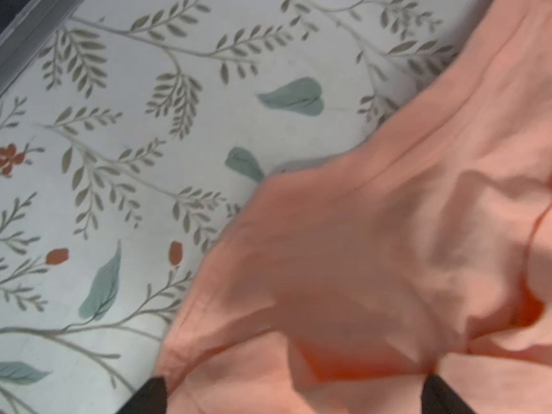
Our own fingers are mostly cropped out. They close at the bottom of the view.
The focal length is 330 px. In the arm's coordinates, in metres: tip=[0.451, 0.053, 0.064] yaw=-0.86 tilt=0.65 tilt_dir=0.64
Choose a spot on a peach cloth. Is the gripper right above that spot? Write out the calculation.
Peach cloth: at (521, 249)
Going straight down, the gripper lands at: (284, 367)
Gap right in the image ≈ 0.108 m
Gap up in the image ≈ 0.043 m
Image right, in the arm's axes = (cos(yaw), sin(yaw)) = (cos(-0.86), sin(-0.86)) = (0.652, -0.758)
Image up, in the arm's axes = (-sin(yaw), cos(yaw)) = (0.758, 0.652)
Move = gap right × image right + gap up × image up = 0.108 × (0.652, -0.758) + 0.043 × (0.758, 0.652) = (0.103, -0.054) m
Goal = tip + move = (0.451, 0.053) + (0.103, -0.054) = (0.554, -0.001) m
Distance to move = √(0.103² + (-0.054)²) = 0.116 m
Lined up (within 0.02 m)? 0.116 ≥ 0.02, so no
